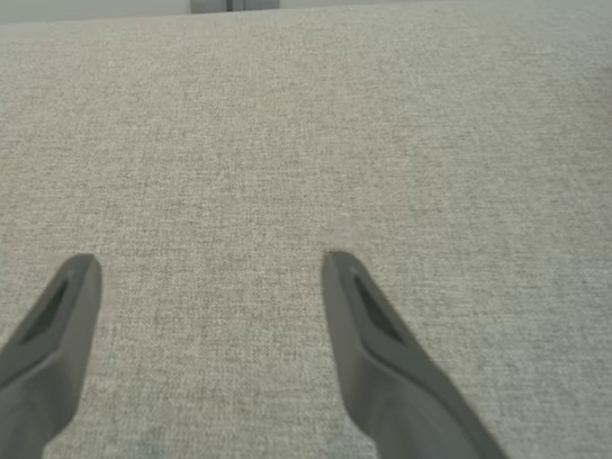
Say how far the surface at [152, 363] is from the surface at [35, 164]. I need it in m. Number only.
0.107
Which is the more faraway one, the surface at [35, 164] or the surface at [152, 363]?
surface at [35, 164]
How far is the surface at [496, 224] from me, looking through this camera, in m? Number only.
0.198
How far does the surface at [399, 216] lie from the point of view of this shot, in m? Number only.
0.197
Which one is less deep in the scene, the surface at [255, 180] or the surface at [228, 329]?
surface at [228, 329]
